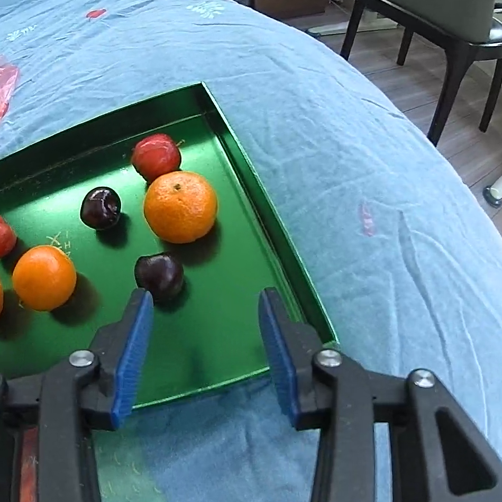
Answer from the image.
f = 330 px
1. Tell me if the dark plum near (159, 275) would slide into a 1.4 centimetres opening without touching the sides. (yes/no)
no
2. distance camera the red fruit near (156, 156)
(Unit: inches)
8.5 inches
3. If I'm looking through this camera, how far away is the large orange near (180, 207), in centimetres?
18.1 centimetres
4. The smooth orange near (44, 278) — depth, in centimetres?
17.0 centimetres
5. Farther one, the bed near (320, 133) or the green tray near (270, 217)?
the bed
